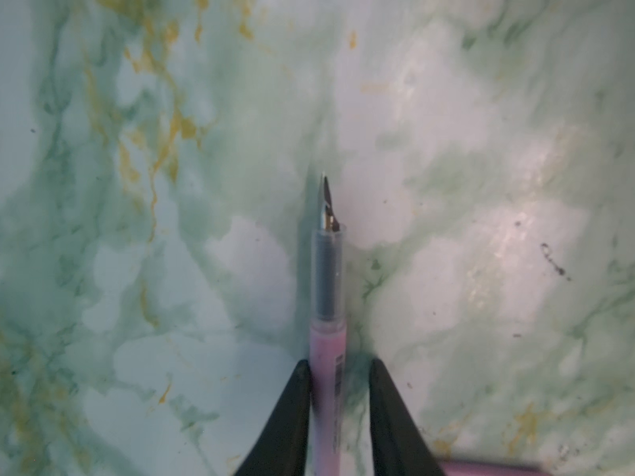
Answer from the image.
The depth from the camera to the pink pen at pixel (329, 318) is 8.3 cm.
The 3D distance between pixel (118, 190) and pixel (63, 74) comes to 3.2 cm.
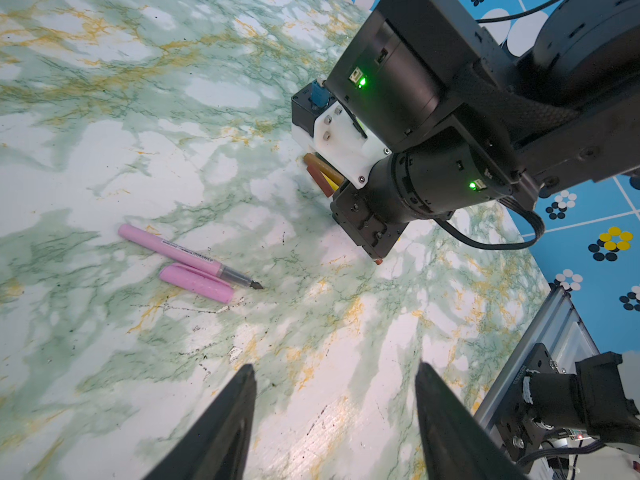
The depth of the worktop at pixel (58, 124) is 22.8 cm.
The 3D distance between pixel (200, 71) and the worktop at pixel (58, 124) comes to 14.6 cm.
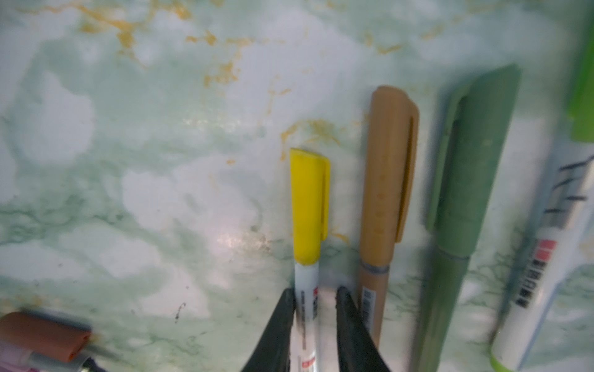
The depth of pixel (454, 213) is 7.2 cm.
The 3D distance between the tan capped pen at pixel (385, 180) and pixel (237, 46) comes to 6.6 cm.
